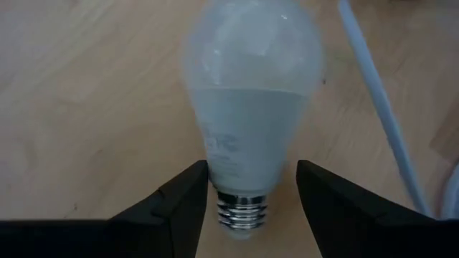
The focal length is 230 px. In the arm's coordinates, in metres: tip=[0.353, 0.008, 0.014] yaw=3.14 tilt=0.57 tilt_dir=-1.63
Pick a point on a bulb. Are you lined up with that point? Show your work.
Bulb: pixel (250, 107)
Going straight down, the gripper lands at: (252, 171)
Offset right in the picture: about -0.002 m
Offset up in the picture: about 0.026 m
Picture right, in the arm's axes = (cos(yaw), sin(yaw)) = (cos(3.14), sin(3.14)) = (-1.000, 0.002)
Picture up, in the arm's axes = (-sin(yaw), cos(yaw)) = (-0.002, -1.000)
Move = offset right * picture right + offset up * picture up = -0.002 * (-1.000, 0.002) + 0.026 * (-0.002, -1.000) = (0.002, -0.026) m
New position = tip + move = (0.353, 0.008) + (0.002, -0.026) = (0.355, -0.018) m
Length of the move = sqrt(0.002^2 + (-0.026)^2) = 0.026 m
Lined up (within 0.02 m)? 0.026 >= 0.02, so no
